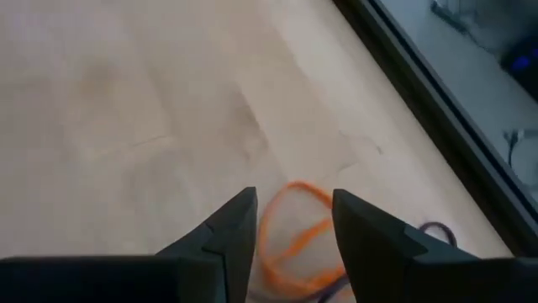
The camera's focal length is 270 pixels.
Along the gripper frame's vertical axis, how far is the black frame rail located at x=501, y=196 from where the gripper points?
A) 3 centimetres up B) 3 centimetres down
B
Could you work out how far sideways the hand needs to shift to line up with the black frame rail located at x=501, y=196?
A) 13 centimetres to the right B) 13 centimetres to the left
A
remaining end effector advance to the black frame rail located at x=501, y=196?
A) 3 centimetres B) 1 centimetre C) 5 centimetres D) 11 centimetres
C
